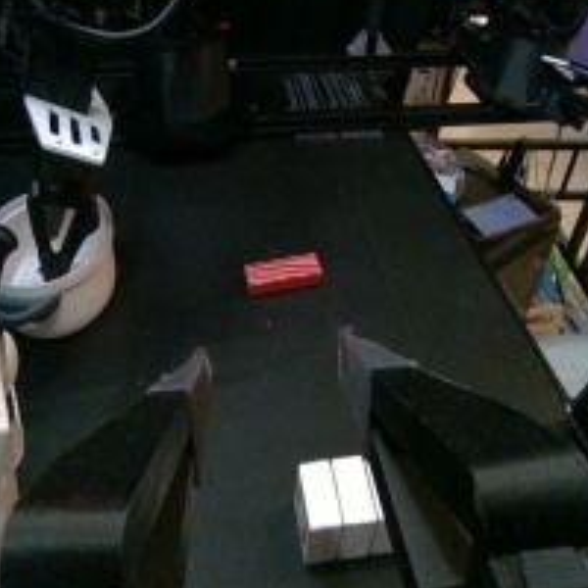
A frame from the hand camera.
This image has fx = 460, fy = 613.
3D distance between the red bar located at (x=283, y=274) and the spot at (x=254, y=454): 15.6 centimeters
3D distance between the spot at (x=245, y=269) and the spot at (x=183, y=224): 9.7 centimeters
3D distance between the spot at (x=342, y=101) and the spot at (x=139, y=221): 35.0 centimeters
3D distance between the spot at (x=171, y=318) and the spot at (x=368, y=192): 28.0 centimeters
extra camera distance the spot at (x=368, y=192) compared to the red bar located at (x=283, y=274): 11.2 centimeters
